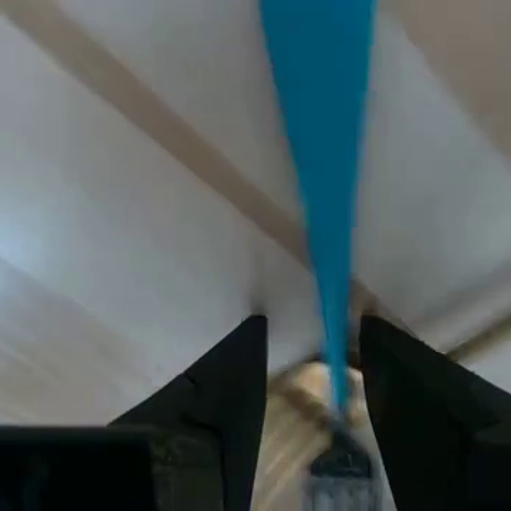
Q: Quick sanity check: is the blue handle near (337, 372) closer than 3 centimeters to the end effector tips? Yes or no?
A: yes
